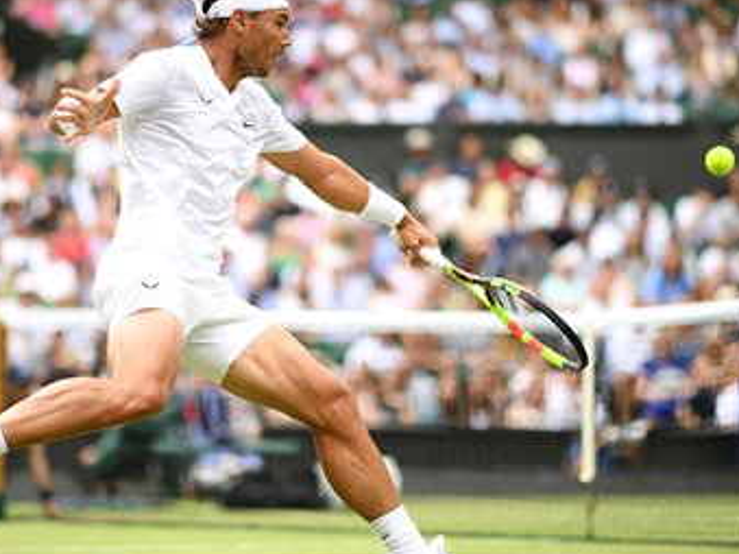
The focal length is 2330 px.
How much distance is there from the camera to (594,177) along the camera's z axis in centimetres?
2641

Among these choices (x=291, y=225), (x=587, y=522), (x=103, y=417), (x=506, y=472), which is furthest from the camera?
(x=291, y=225)

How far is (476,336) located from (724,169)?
24.1 ft

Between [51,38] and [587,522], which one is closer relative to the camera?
[587,522]

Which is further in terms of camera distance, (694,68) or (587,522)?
(694,68)

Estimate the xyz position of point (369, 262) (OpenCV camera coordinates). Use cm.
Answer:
(0, -15, 2509)

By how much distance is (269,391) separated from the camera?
843cm

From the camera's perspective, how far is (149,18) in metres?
28.6

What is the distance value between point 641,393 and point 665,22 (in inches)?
558

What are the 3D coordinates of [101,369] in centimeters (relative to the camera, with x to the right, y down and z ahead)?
(-226, 78, 1959)

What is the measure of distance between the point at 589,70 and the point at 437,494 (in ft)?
35.2

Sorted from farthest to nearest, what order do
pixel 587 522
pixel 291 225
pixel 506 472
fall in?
pixel 291 225 > pixel 506 472 > pixel 587 522

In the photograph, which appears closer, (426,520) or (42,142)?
(426,520)

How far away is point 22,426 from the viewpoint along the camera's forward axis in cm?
786

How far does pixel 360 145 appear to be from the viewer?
86.4ft

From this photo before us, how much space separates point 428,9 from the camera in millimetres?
30143

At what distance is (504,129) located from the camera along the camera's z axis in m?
26.5

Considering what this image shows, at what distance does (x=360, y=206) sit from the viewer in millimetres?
9274

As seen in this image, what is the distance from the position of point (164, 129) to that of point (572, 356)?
9.30 metres

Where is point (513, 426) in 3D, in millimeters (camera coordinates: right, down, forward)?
(1113, 1156, 18099)

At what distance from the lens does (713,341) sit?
55.3 feet

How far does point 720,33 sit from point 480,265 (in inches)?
268

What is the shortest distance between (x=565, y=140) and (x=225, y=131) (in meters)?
18.4
